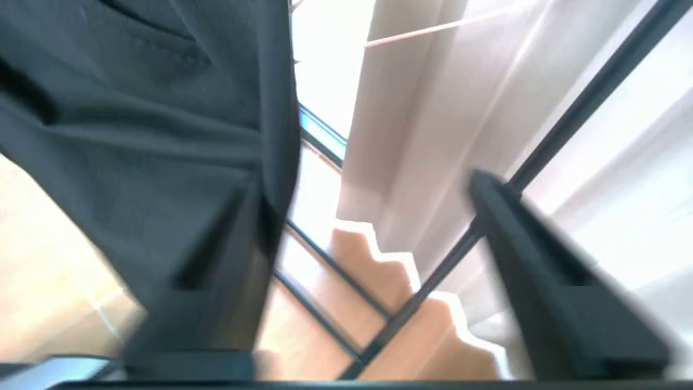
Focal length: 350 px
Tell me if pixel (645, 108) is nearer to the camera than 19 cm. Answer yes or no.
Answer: no
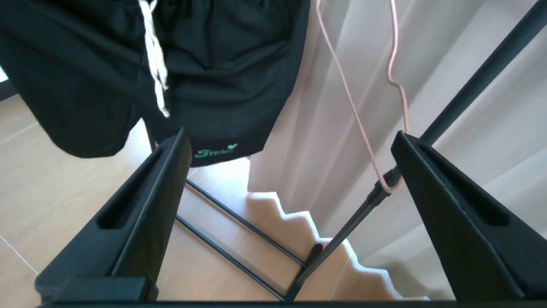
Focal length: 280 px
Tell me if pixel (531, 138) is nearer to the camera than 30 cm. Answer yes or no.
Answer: no
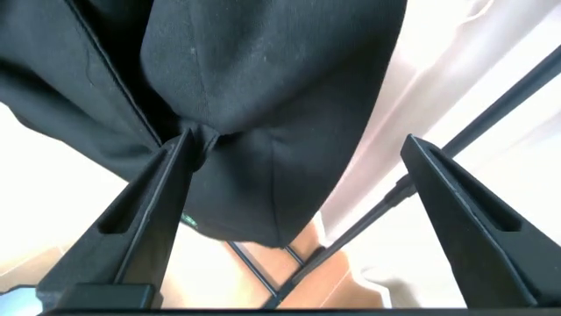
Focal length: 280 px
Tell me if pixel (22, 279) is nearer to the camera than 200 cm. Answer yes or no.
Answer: yes
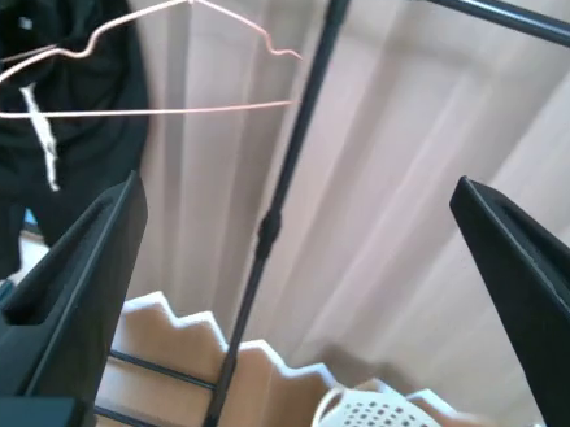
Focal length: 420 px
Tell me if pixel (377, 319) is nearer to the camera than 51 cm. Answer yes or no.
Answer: no
